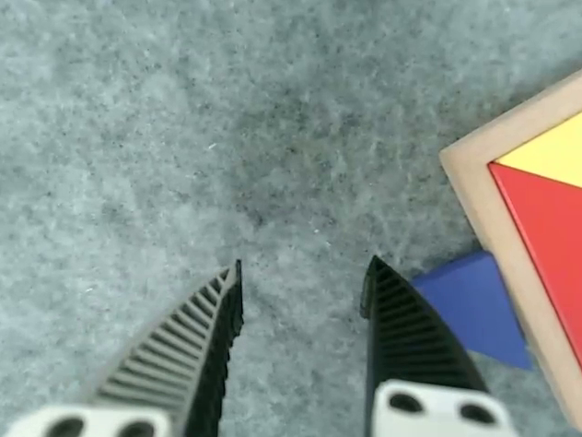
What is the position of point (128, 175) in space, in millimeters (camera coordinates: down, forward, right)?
(-13, 123, -48)

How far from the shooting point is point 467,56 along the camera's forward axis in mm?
119

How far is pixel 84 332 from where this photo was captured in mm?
134

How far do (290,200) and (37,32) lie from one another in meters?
0.084

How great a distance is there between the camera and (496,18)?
0.117 m

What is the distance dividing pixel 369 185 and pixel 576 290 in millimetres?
68

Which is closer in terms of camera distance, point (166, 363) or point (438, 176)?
point (166, 363)

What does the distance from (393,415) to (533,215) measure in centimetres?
7.9

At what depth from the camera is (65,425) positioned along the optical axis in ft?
0.225

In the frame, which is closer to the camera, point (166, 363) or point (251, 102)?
point (166, 363)

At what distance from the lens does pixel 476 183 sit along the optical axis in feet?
0.394

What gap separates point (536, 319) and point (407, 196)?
53 mm

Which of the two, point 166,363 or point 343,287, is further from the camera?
point 343,287

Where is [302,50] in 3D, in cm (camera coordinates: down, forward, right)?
(-4.7, 11.8, 0.3)

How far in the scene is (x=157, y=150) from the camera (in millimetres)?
121

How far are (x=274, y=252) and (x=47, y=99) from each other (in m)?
0.079

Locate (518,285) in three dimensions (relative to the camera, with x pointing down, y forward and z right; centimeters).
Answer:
(2.0, 12.6, 6.7)

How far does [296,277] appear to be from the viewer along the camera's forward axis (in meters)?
0.132

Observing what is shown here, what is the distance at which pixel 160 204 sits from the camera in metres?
0.125

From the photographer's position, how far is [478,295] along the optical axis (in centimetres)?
12.7

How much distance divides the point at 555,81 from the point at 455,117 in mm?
30
